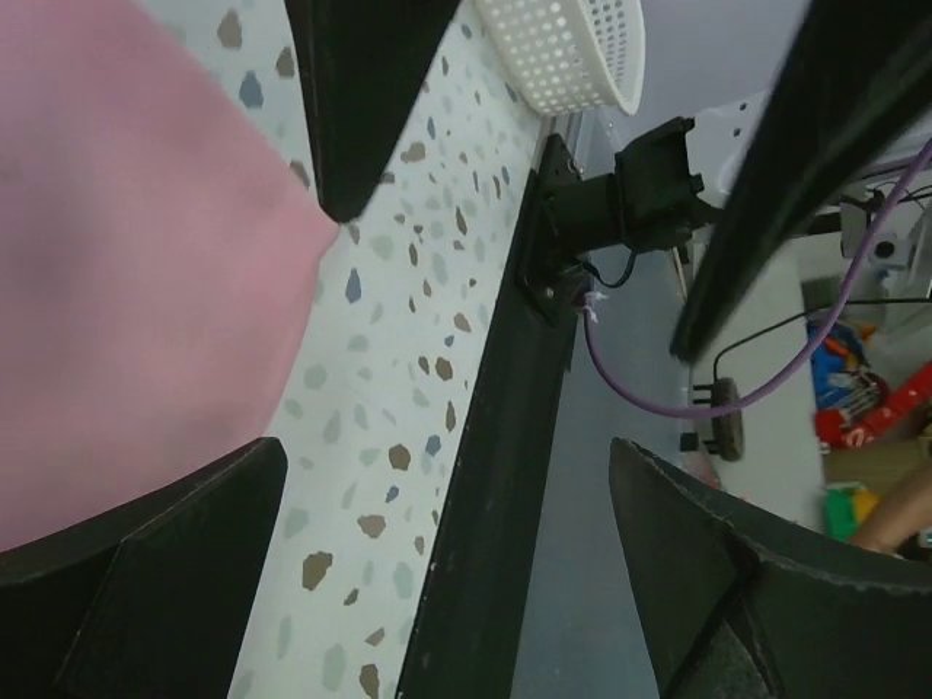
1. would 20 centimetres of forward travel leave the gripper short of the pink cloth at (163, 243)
Nope.
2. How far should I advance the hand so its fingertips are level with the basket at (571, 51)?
40.3 centimetres.
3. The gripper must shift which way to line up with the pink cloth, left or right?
Left.
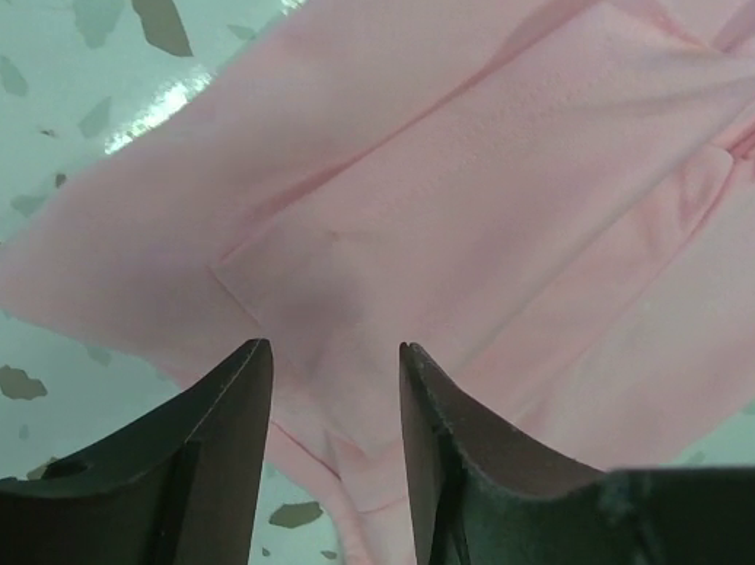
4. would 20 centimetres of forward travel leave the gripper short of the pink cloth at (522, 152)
Nope.
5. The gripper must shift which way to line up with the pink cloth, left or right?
Right.
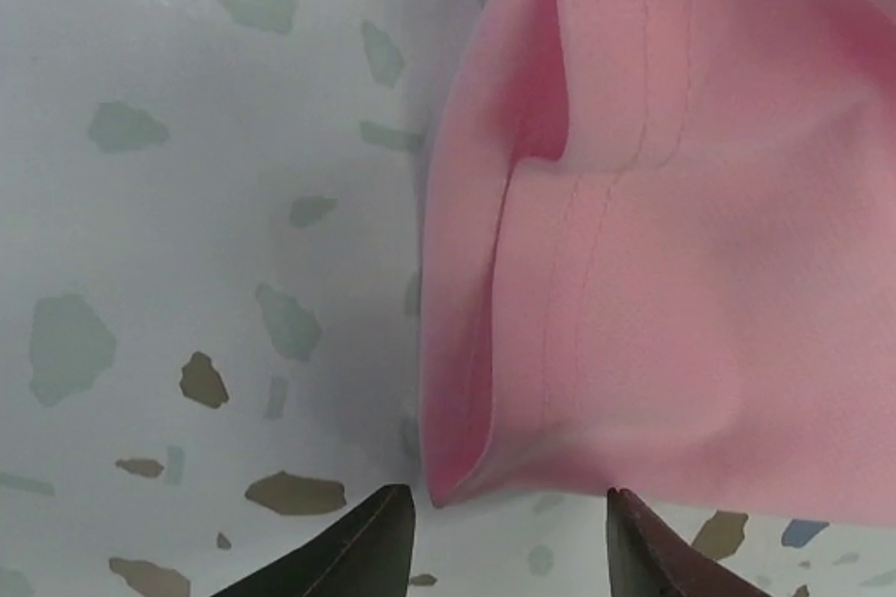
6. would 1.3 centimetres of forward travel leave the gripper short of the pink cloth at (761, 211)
Yep.
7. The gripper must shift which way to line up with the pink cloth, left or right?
Right.
